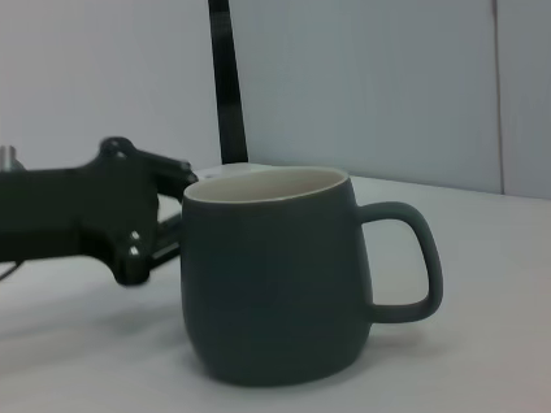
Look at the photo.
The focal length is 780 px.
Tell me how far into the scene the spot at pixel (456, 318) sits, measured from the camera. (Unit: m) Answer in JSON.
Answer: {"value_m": 0.425}
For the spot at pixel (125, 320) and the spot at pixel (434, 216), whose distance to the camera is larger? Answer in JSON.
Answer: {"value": "spot at pixel (434, 216)"}
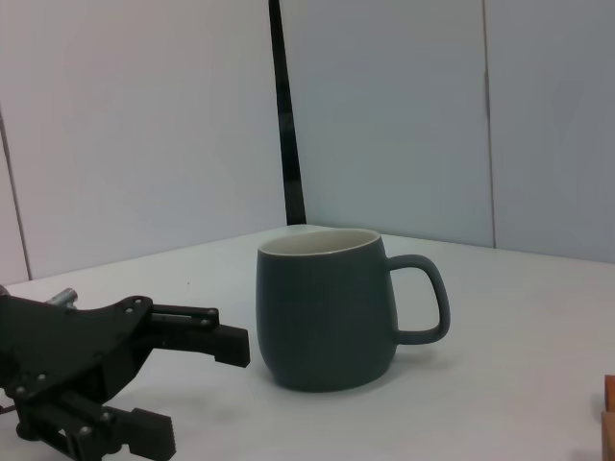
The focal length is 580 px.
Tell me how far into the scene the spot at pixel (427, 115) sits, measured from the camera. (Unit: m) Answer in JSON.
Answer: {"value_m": 0.733}
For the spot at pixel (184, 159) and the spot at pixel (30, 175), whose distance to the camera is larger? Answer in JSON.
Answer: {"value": "spot at pixel (184, 159)"}
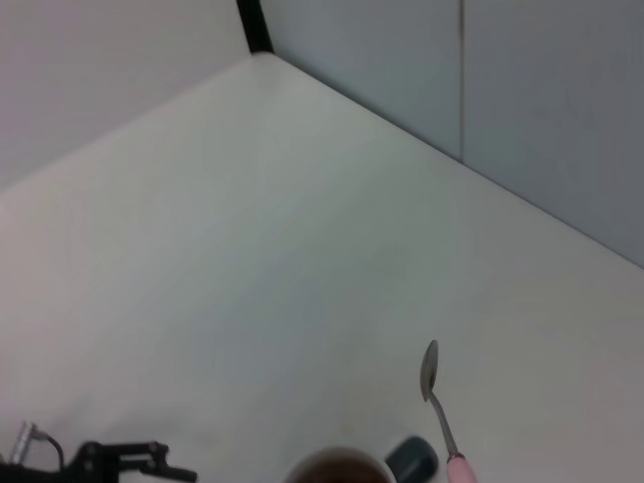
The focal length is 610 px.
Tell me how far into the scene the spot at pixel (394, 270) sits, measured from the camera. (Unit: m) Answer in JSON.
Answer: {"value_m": 0.584}
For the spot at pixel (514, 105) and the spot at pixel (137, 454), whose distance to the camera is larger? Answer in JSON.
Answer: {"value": "spot at pixel (514, 105)"}
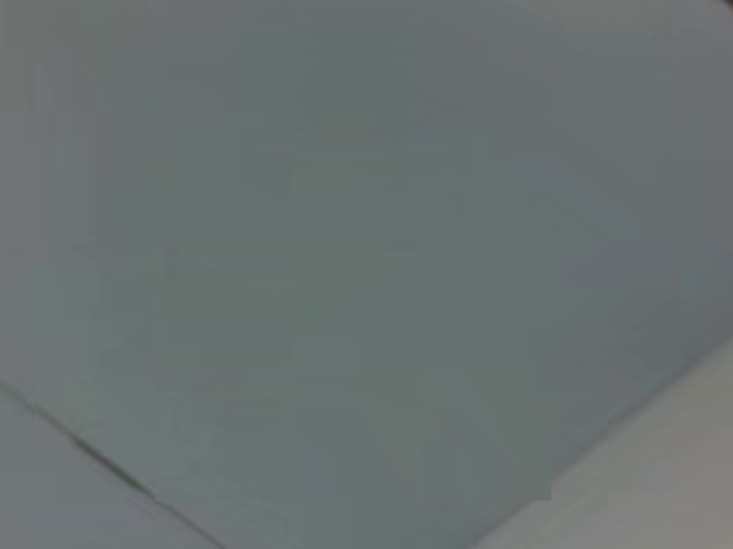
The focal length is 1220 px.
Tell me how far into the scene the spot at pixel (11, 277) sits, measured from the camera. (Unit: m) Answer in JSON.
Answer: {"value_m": 0.642}
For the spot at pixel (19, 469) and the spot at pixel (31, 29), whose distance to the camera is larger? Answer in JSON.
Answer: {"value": "spot at pixel (19, 469)"}
